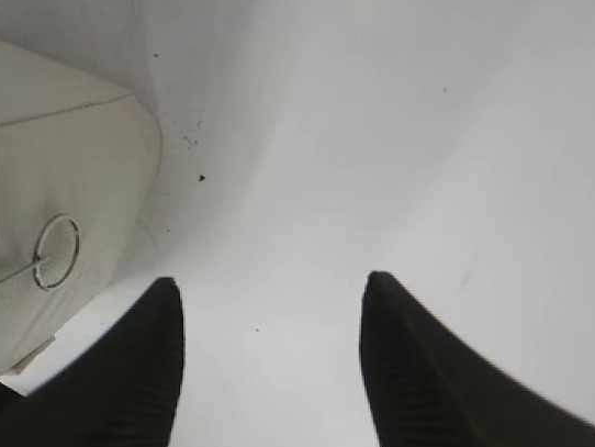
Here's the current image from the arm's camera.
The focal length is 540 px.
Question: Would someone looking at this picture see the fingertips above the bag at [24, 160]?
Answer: No.

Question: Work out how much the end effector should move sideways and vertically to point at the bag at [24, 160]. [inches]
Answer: 3.5 inches to the left / 0.3 inches up.

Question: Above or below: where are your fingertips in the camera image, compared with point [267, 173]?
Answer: Below.

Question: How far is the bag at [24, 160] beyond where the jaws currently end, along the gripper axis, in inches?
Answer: 3.5 inches.

